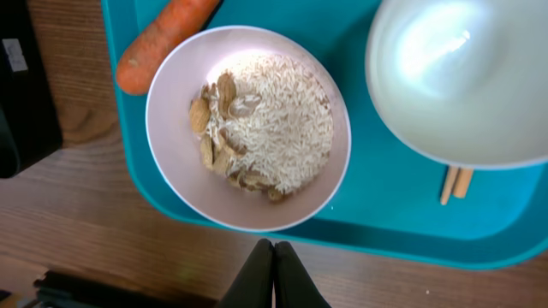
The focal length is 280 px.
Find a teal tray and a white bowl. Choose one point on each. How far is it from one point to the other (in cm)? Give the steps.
Teal tray: pixel (385, 218), depth ≈ 20.5 cm
White bowl: pixel (238, 209), depth ≈ 18.6 cm
Offset across the image ≈ 10.7 cm
Depth offset = 20.5 - 18.6 = 1.9 cm
Straight-line distance = √(offset across the image² + depth offset²) = √(10.7² + 1.9²) = 10.9 cm
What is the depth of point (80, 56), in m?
0.217
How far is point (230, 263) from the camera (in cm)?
25.8
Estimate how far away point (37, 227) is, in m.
0.304
